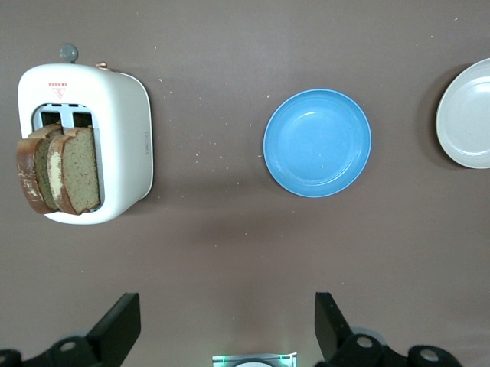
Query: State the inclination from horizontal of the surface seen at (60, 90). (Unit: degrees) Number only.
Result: 3
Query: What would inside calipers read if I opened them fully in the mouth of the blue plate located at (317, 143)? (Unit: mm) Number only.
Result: 187
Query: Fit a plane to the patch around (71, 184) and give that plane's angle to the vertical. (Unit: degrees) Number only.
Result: 2
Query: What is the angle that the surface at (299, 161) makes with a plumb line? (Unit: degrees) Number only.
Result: 88
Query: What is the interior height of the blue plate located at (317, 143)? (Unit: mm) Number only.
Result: 16
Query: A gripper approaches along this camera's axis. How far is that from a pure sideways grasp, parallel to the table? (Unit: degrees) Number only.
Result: 76
